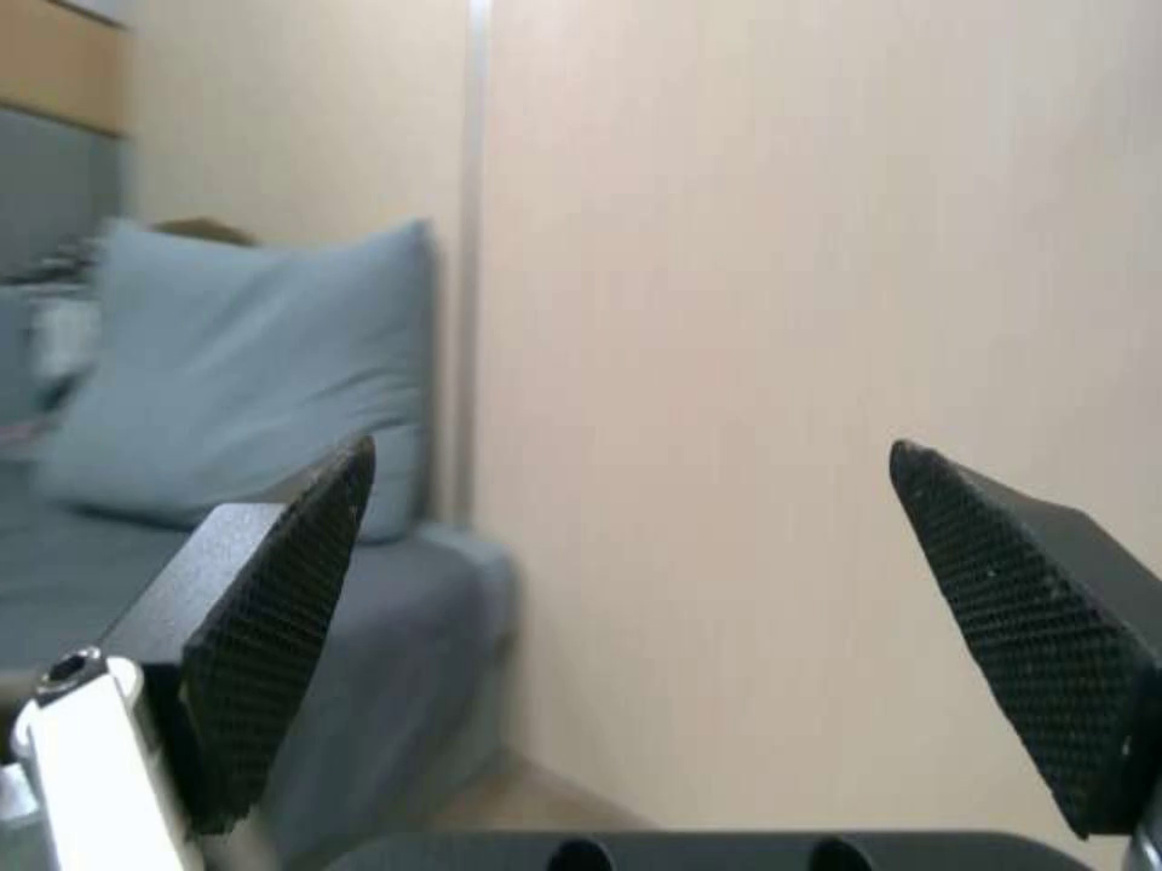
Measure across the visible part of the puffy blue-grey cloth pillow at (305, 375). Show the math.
Actual size ≈ 57.9 cm
Edge pixels: (97, 362), (428, 384)
Size in the image = √((428 − 97)² + (384 − 362)²) = 332 px
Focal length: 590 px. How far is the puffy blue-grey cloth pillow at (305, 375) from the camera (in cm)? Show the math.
Depth = focal length × actual size / size in the image = 590 × 57.9 / 332 = 102.9 cm
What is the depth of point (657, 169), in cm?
81.1
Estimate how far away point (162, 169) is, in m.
1.49
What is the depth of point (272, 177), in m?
1.26
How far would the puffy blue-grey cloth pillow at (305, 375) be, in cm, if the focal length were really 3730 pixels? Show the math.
Depth = focal length × actual size / size in the image = 3730 × 57.9 / 332 = 650.5 cm
